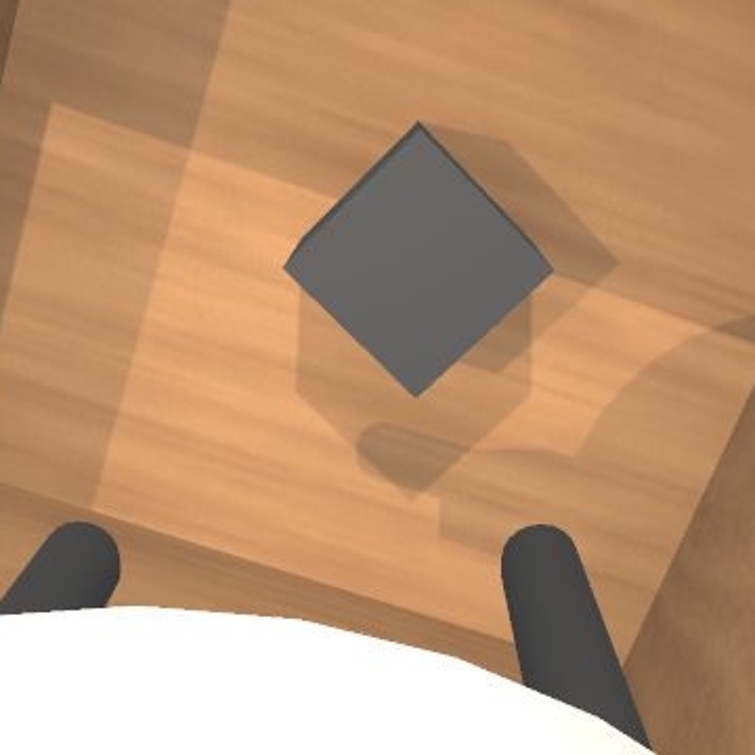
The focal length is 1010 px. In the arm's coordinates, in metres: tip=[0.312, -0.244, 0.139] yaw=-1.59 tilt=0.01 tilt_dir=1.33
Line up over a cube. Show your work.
Cube: at (418, 261)
Spot straight below the gripper: (343, 394)
Gap right in the image ≈ 0.014 m
Gap up in the image ≈ 0.033 m
Image right, in the arm's axes = (cos(yaw), sin(yaw)) = (cos(-1.59), sin(-1.59)) = (-0.019, -1.000)
Image up, in the arm's axes = (-sin(yaw), cos(yaw)) = (1.000, -0.019)
Move = gap right × image right + gap up × image up = 0.014 × (-0.019, -1.000) + 0.033 × (1.000, -0.019) = (0.033, -0.015) m
Target = tip + move = (0.312, -0.244) + (0.033, -0.015) = (0.345, -0.259) m
Distance to move = √(0.033² + (-0.015)²) = 0.036 m
Lined up to begin with (within 0.02 m)? 0.036 ≥ 0.02, so no
